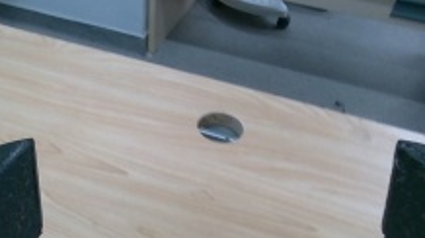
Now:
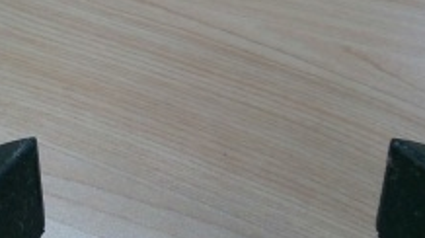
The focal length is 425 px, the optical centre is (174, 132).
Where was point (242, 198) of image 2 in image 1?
out of view
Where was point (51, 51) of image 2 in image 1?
out of view
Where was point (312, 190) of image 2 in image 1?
out of view
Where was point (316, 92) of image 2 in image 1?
out of view
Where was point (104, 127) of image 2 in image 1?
out of view
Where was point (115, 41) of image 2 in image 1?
out of view
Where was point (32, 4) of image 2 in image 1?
out of view
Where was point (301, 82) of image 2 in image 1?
out of view
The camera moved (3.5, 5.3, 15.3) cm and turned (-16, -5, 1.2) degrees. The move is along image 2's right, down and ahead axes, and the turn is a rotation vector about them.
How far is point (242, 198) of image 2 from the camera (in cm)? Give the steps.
In image 1: out of view, so can't triangulate
Depth ≈ 15.0 cm
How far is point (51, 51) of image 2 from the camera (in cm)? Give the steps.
In image 1: out of view, so can't triangulate
Depth ≈ 18.9 cm
